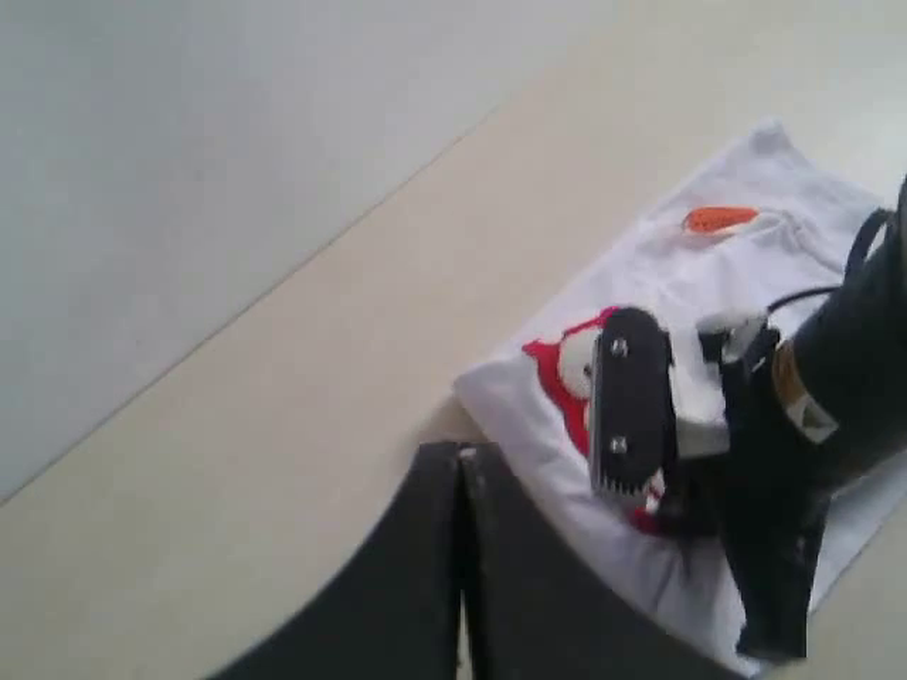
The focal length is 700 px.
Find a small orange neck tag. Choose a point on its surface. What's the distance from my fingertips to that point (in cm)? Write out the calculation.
Where the fingertips would meet: at (460, 494), depth ≈ 12.0 cm
Small orange neck tag: at (720, 220), depth ≈ 52.5 cm
Ahead = object depth − fingertip depth = 52.5 − 12.0 = 40.5 cm
Right of the fingertips ≈ 20.0 cm
Down from the fingertips ≈ -9.8 cm
Total distance = √(ahead² + right² + down²) = √(40.5² + 20.0² + (-9.8)²) = 46.2 cm
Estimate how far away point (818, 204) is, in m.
0.53
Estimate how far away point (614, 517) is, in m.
0.39
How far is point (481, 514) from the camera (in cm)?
9.0
